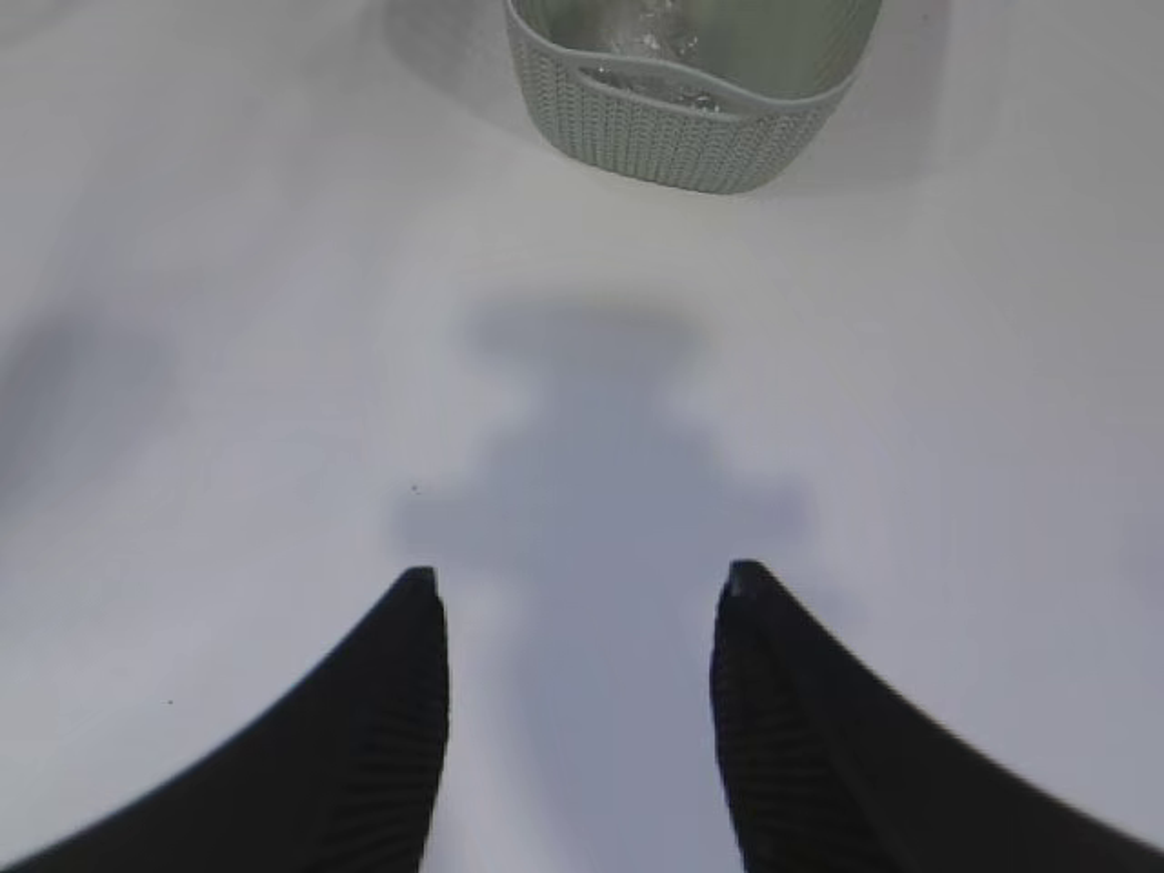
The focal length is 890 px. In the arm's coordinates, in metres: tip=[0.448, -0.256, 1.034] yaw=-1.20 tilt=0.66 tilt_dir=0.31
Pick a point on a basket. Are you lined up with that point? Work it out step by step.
Basket: at (681, 119)
Where the gripper would land if lowered straight down: (535, 609)
Error right in the picture ≈ 0.057 m
Error up in the picture ≈ 0.193 m
Picture right, in the arm's axes = (cos(yaw), sin(yaw)) = (cos(-1.20), sin(-1.20)) = (0.362, -0.932)
Picture up, in the arm's axes = (-sin(yaw), cos(yaw)) = (0.932, 0.362)
Move = error right * picture right + error up * picture up = 0.057 * (0.362, -0.932) + 0.193 * (0.932, 0.362) = (0.201, 0.017) m
New position = tip + move = (0.448, -0.256) + (0.201, 0.017) = (0.649, -0.239) m
Length of the move = sqrt(0.201^2 + 0.017^2) = 0.202 m
Lined up (within 0.02 m)? 0.202 >= 0.02, so no
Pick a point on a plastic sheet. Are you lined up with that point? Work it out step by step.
Plastic sheet: at (641, 28)
Where the gripper would land if lowered straight down: (535, 609)
Error right in the picture ≈ 0.047 m
Error up in the picture ≈ 0.263 m
Picture right, in the arm's axes = (cos(yaw), sin(yaw)) = (cos(-1.20), sin(-1.20)) = (0.362, -0.932)
Picture up, in the arm's axes = (-sin(yaw), cos(yaw)) = (0.932, 0.362)
Move = error right * picture right + error up * picture up = 0.047 * (0.362, -0.932) + 0.263 * (0.932, 0.362) = (0.262, 0.051) m
New position = tip + move = (0.448, -0.256) + (0.262, 0.051) = (0.710, -0.205) m
Length of the move = sqrt(0.262^2 + 0.051^2) = 0.267 m
Lined up (within 0.02 m)? 0.267 >= 0.02, so no
